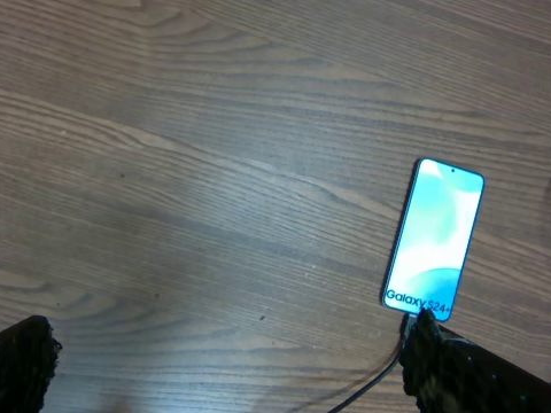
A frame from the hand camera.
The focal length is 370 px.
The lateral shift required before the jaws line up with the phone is 20.9 cm to the right.
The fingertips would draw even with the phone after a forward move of 26.9 cm.
